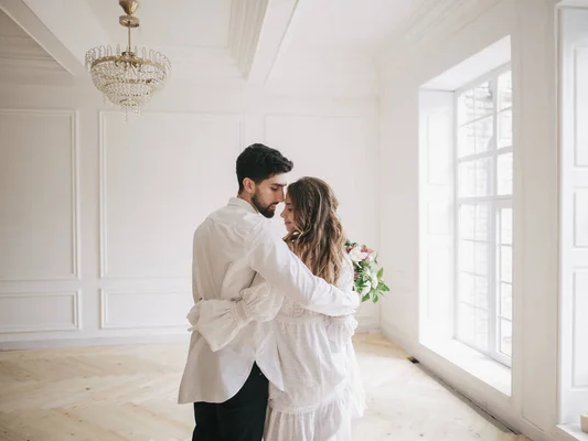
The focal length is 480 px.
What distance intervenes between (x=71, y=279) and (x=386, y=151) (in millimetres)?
3616

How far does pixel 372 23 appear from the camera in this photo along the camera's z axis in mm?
4327

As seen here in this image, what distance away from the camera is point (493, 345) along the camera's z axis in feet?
12.6

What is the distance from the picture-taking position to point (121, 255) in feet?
16.8

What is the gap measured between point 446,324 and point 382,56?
283 centimetres

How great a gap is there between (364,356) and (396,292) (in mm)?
788

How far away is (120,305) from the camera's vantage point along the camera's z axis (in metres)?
5.12

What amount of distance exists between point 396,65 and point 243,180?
3.48 metres

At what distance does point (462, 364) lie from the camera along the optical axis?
12.2ft

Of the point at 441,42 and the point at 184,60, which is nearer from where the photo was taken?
the point at 441,42

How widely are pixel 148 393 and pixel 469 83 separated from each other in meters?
3.68

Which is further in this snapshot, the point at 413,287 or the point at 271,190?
the point at 413,287

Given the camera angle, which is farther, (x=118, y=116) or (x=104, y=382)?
(x=118, y=116)

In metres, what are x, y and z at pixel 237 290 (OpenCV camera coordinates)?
(-0.22, 0.27, 1.85)

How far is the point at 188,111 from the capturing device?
5201mm

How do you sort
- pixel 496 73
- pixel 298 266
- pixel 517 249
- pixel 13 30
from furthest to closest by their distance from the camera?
1. pixel 13 30
2. pixel 496 73
3. pixel 517 249
4. pixel 298 266

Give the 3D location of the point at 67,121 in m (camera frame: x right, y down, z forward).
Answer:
(-2.34, -1.02, 4.99)

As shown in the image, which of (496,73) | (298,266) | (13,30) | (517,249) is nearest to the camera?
(298,266)

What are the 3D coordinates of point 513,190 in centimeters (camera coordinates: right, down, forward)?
(138, -19, 302)

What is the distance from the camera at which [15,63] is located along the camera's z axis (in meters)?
4.84

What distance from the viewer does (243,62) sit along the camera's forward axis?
486cm

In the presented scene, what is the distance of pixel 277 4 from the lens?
3.21m

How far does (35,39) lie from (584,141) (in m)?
3.93
